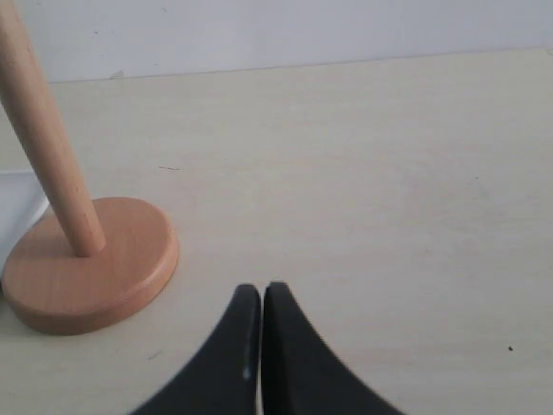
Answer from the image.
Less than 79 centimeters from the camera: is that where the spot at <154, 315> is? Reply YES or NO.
YES
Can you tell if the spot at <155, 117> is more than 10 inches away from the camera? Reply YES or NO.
YES
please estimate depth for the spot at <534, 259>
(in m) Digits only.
0.343
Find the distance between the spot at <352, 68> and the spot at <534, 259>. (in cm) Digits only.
37.2
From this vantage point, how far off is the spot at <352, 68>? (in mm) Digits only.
628
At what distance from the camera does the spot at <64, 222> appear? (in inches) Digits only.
12.7
